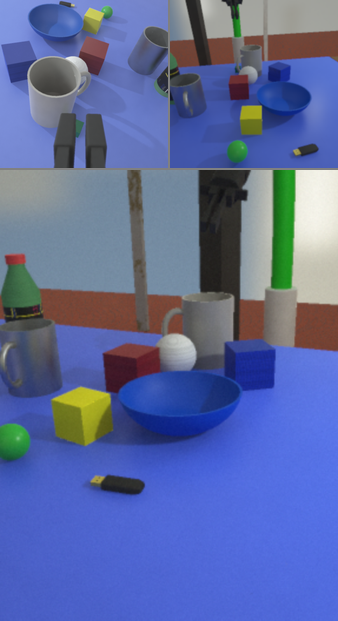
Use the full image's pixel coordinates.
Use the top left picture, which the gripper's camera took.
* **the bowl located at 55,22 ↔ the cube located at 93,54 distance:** 21 cm
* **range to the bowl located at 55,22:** 53 cm
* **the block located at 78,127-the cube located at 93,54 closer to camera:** The block
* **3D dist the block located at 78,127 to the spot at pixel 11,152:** 12 cm
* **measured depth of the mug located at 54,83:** 36 cm
